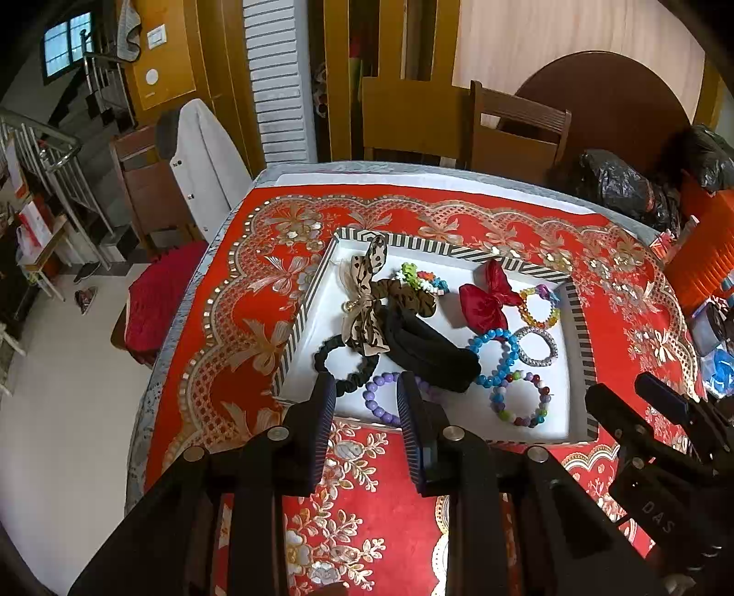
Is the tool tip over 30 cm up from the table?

Nope

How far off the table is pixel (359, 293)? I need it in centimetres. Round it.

2

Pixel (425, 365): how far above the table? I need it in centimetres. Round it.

3

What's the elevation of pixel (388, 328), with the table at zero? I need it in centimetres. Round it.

5

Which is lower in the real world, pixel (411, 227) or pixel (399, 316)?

pixel (411, 227)

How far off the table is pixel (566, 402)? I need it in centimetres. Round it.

0

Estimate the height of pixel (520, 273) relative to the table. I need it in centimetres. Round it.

2

